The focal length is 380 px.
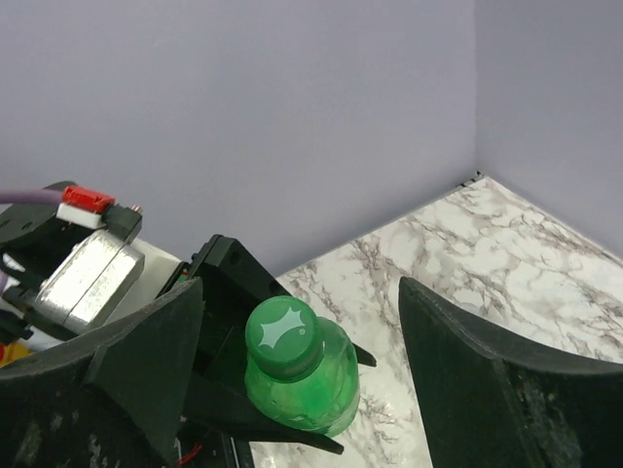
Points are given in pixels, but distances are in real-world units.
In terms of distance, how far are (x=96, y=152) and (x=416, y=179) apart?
662 millimetres

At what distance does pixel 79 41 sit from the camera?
52.8 cm

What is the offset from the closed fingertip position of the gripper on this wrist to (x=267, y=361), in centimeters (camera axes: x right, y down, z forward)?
(-1.2, 2.7, -0.6)

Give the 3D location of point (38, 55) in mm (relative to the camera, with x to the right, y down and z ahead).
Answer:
(-381, -251, 521)

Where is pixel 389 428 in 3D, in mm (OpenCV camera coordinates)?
(115, 292, 578)

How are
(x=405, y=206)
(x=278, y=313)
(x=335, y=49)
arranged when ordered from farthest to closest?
(x=405, y=206), (x=335, y=49), (x=278, y=313)

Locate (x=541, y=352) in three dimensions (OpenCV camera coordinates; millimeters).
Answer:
(45, 23, 75)

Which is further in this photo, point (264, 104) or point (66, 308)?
point (264, 104)

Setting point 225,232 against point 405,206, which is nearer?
point 225,232

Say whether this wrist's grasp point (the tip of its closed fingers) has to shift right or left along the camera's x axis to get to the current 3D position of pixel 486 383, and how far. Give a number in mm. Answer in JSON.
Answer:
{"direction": "right", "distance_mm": 37}

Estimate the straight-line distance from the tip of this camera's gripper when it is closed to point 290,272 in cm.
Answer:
72.2

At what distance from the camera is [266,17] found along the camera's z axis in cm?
59.6

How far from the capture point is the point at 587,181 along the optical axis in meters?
0.67

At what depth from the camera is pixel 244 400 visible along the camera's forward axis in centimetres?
21.0

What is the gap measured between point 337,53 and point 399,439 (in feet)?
2.09

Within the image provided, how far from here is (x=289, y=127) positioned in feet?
2.34

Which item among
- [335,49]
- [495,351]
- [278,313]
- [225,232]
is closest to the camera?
[495,351]

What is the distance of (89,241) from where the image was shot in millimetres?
166

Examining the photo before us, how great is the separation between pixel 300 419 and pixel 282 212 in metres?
0.65

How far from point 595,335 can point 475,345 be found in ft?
2.18

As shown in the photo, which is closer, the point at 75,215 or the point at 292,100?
the point at 75,215

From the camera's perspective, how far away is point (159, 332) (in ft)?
0.35

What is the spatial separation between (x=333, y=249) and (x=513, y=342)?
0.84 metres

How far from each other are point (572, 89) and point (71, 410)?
0.77m

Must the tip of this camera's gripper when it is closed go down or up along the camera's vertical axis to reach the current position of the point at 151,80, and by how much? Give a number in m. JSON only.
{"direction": "up", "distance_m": 0.262}

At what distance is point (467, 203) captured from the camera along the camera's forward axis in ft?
2.85

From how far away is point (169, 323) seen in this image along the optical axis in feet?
0.38
